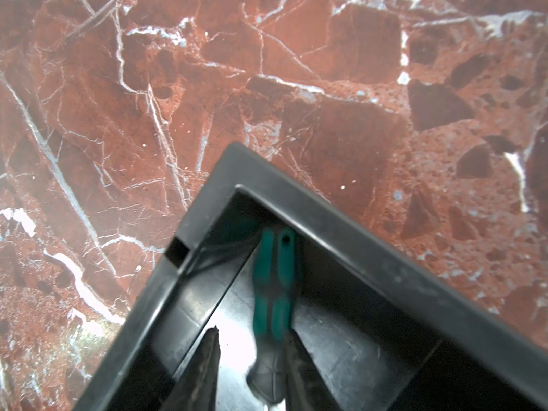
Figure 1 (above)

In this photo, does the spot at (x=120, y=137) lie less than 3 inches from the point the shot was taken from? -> Nope
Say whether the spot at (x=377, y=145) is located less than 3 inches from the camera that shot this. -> Nope
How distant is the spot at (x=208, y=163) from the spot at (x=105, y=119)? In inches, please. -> 3.8
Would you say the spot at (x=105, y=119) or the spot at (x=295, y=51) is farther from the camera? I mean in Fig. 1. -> spot at (x=105, y=119)
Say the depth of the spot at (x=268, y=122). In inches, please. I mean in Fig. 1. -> 5.7
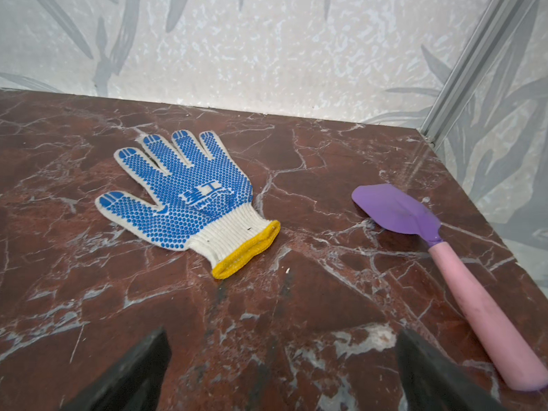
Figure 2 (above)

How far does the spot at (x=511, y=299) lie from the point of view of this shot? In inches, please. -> 8.1
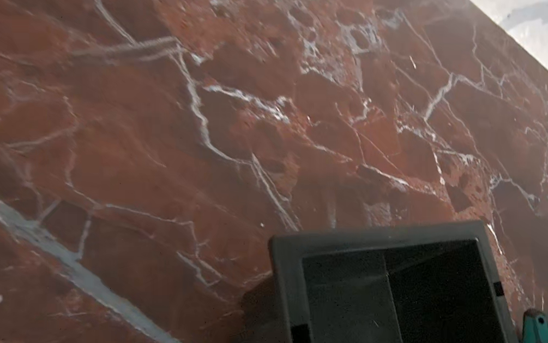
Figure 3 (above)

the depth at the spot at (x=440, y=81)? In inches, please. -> 13.5
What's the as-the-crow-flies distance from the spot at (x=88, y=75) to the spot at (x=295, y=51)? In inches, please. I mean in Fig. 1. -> 6.5
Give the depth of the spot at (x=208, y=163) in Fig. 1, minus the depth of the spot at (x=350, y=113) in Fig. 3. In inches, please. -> -5.2
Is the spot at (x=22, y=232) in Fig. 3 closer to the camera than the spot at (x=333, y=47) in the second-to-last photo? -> Yep
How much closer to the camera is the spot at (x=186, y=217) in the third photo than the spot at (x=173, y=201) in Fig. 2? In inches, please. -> 1.4
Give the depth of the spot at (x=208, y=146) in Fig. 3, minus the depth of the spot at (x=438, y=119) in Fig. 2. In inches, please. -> -7.4
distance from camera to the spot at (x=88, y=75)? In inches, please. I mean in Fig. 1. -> 6.8
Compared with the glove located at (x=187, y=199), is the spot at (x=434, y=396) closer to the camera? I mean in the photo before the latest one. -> Yep
